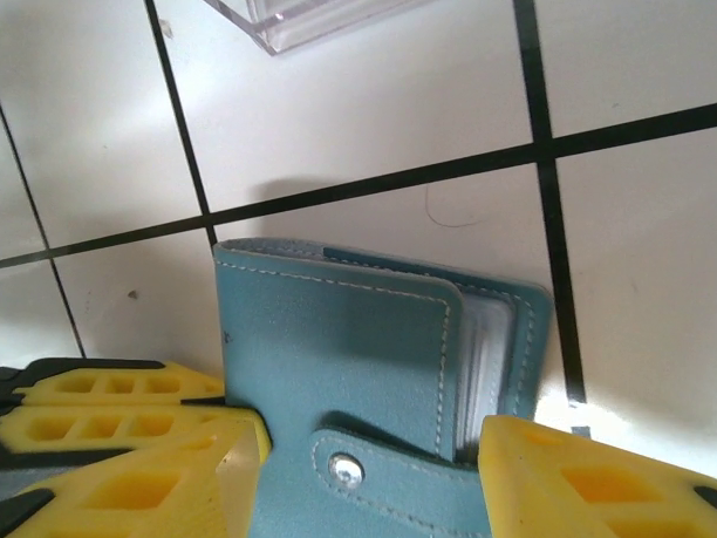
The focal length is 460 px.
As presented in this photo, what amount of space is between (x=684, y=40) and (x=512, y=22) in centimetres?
2.9

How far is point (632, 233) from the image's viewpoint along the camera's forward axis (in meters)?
0.089

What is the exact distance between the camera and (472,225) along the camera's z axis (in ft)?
0.342

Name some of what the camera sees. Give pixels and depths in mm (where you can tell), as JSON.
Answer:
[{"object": "card holder", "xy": [335, 349], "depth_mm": 107}, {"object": "credit cards", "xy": [484, 373], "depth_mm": 97}, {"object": "clear plastic box", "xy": [323, 2]}]

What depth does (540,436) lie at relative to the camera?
79mm

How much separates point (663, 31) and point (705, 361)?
0.201ft

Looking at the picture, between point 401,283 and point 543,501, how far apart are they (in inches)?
1.81

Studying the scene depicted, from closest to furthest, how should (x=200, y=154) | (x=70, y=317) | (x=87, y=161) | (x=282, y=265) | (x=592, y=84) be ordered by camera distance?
(x=592, y=84) < (x=282, y=265) < (x=200, y=154) < (x=87, y=161) < (x=70, y=317)

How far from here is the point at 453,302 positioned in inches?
3.56

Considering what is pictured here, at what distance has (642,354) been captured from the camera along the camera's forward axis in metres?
0.094

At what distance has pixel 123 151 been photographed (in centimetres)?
15.5

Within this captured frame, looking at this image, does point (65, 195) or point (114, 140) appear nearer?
point (114, 140)

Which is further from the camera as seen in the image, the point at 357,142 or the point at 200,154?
the point at 200,154

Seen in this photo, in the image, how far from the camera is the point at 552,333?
0.102 m

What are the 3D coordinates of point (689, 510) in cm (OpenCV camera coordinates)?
(4.1, 3.0, 5.7)

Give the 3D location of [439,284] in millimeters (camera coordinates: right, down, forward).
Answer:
(16, 3, 91)

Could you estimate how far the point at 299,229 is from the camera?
128 mm

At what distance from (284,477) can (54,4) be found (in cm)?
16.9
